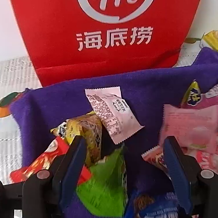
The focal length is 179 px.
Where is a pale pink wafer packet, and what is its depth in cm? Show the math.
Position in the image: (115, 115)
Edge pixels: (100, 88), (129, 137)
Size in pixels = sqrt((129 - 100)^2 + (137 - 88)^2) = 57 px
Actual size: about 7.5 cm
Distance from the camera = focal length * actual size / size in pixels = 179 * 7.5 / 57 = 23.6 cm
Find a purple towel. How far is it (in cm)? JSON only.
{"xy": [148, 81], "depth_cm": 25.7}
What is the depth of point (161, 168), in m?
0.20
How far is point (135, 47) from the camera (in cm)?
23.1
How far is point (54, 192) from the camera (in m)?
0.07
